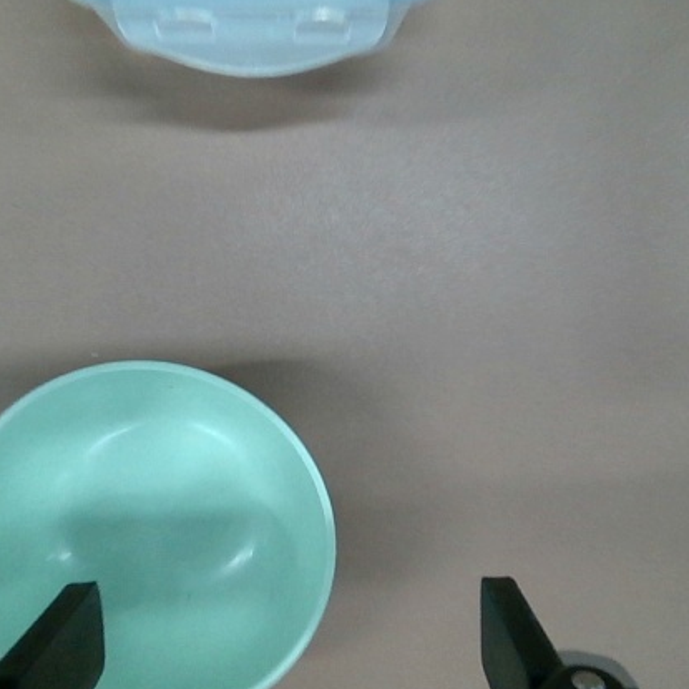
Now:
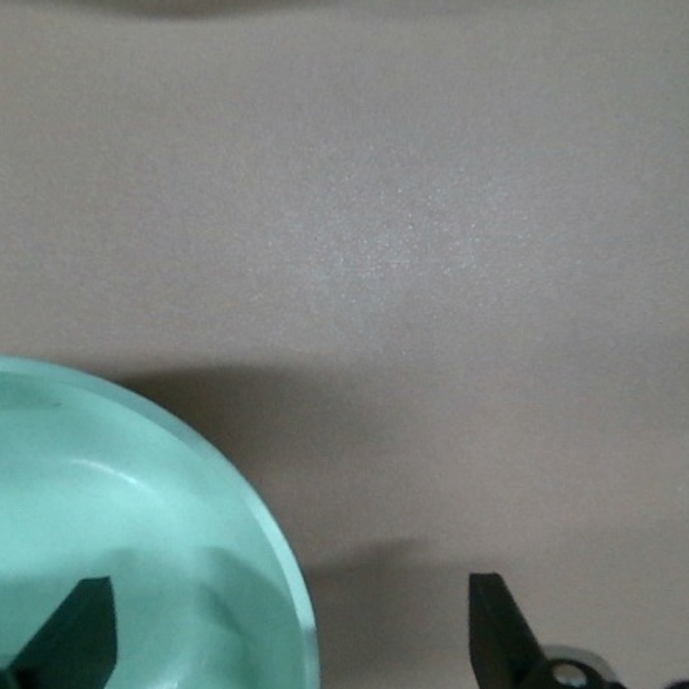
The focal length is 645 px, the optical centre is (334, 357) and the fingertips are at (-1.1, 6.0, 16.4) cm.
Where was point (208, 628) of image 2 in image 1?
[262, 532]
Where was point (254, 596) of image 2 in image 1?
[296, 514]
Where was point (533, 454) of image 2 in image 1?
[480, 420]
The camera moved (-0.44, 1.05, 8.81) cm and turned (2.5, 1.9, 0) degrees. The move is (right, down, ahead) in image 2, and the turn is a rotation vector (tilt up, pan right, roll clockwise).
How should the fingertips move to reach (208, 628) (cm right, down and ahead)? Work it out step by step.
Same point in image 1: (262, 532)
Lens distortion: small
Without the rotation = (262, 532) rotated by (-2.5, -1.9, 0) degrees = (239, 563)
Shift in y = 563 - 628 = -65 px
Pixels from centre = 563 - 357 = 206 px
Depth = (focal length · move down - pixels from centre · move ahead) / shift = (645 · 1.05 - 206 · 8.81) / (-65) = (677.25 - 1814.86) / (-65) = -1137.61 / (-65) = 17.5 cm
Right of the camera = (x - centre x) · depth / focal length = (208 - 334) · 17.5 / 645 = -3.4 cm
Down from the camera = (y - centre y) · depth / focal length = (628 - 357) · 17.5 / 645 = 7.4 cm
From the fingertips = (right, down, depth) - fingertips = (-3.4, 7.4, 17.5) - (-1.1, 6.0, 16.4) = (-2.3, 1.4, 1.1) cm
Between the fingers? maybe
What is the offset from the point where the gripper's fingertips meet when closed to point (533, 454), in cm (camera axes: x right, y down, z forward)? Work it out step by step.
Same point in image 1: (480, 420)
Lens distortion: small
Without the rotation = (480, 420) rotated by (-2.5, -1.9, 0) degrees = (458, 448)
Shift in x = 458 - 533 = -75 px
Pixels from centre = 458 - 334 = 124 px
Depth = (focal length · move right - pixels from centre · move ahead) / shift = (645 · (-0.44) - 124 · 8.81) / (-75) = (-283.8 - 1092.44) / (-75) = -1376.24 / (-75) = 18.3 cm
Right of the camera = (x - centre x) · depth / focal length = (533 - 334) · 18.3 / 645 = 5.6 cm
Down from the camera = (y - centre y) · depth / focal length = (454 - 357) · 18.3 / 645 = 2.8 cm
From the fingertips = (right, down, depth) - fingertips = (5.6, 2.8, 18.3) - (-1.1, 6.0, 16.4) = (6.7, -3.2, 1.9) cm
Between the fingers? no
